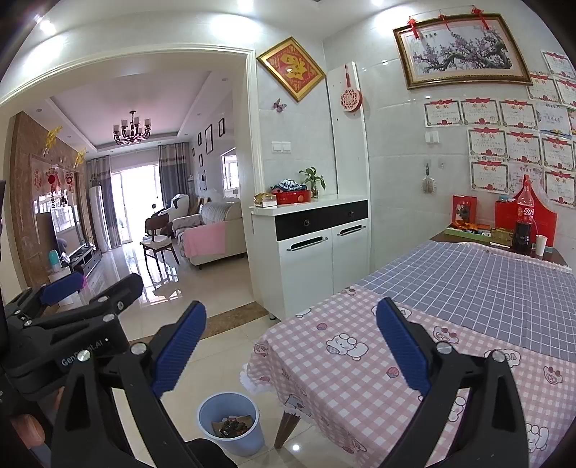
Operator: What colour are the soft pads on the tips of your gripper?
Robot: Dark blue
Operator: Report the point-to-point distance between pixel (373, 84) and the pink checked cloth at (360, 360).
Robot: About 6.1ft apart.
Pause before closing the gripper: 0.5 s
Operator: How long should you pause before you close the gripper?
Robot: 0.5 s
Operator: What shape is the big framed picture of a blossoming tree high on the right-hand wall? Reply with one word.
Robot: Rectangular
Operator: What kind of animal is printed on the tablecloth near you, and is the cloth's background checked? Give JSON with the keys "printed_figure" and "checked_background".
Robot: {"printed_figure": "cartoon cat", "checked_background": true}
